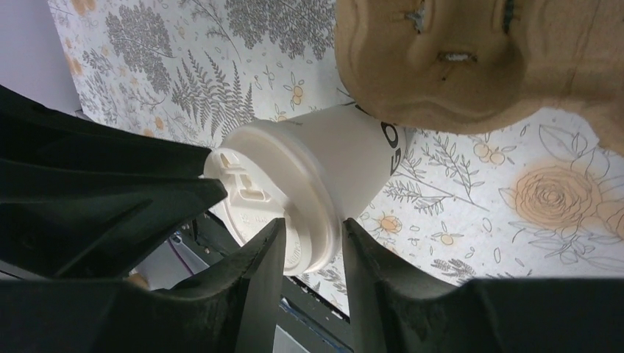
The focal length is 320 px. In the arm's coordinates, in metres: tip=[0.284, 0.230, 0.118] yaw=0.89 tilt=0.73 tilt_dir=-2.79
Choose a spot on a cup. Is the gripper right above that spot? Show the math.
Cup: pixel (304, 168)
Going straight down, the gripper lands at: (363, 179)
Offset right in the picture ≈ -0.002 m
Offset up in the picture ≈ 0.027 m
Picture right, in the arm's axes = (cos(yaw), sin(yaw)) = (cos(0.89), sin(0.89)) = (0.629, 0.777)
Picture up, in the arm's axes = (-sin(yaw), cos(yaw)) = (-0.777, 0.629)
Move = offset right · picture right + offset up · picture up = -0.002 · (0.629, 0.777) + 0.027 · (-0.777, 0.629) = (-0.022, 0.015) m
Target = tip + move = (0.284, 0.230) + (-0.022, 0.015) = (0.262, 0.245) m
Distance to move = √((-0.022)² + 0.015²) = 0.027 m
Lined up (within 0.02 m)? 0.027 ≥ 0.02, so no
